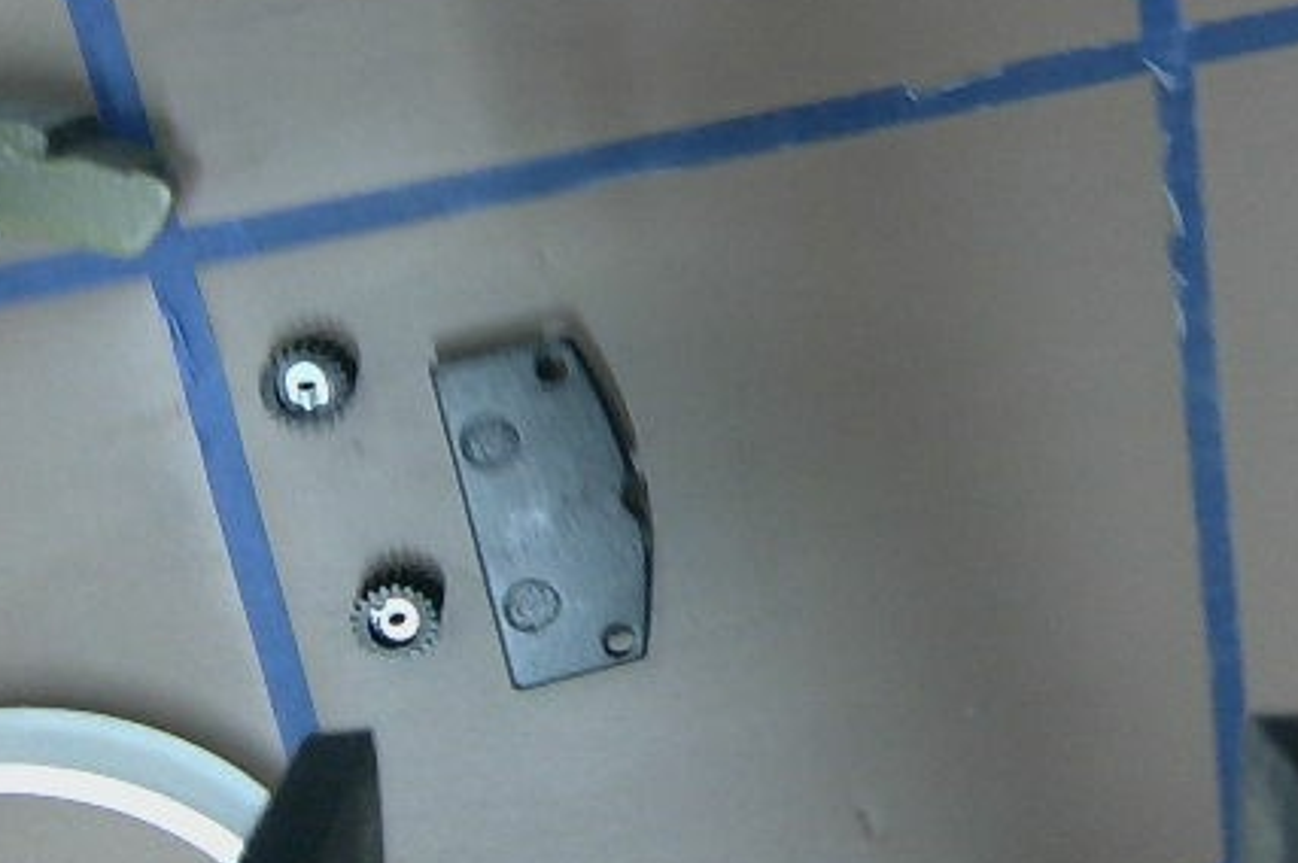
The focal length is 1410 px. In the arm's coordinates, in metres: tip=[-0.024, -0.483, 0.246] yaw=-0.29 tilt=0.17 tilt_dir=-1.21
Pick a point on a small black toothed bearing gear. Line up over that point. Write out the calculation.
Small black toothed bearing gear: at (311, 369)
Spot straight below the gripper: (645, 256)
Offset right in the picture ≈ -0.090 m
Offset up in the picture ≈ -0.024 m
Picture right, in the arm's axes = (cos(yaw), sin(yaw)) = (cos(-0.29), sin(-0.29)) = (0.958, -0.286)
Picture up, in the arm's axes = (-sin(yaw), cos(yaw)) = (0.286, 0.958)
Move = offset right × picture right + offset up × picture up = -0.090 × (0.958, -0.286) + (-0.024) × (0.286, 0.958) = (-0.093, 0.003) m
Goal = tip + move = (-0.024, -0.483) + (-0.093, 0.003) = (-0.117, -0.480) m
Length of the move = √((-0.093)² + 0.003²) = 0.093 m
Lined up before moving (within 0.02 m)? 0.093 ≥ 0.02, so no
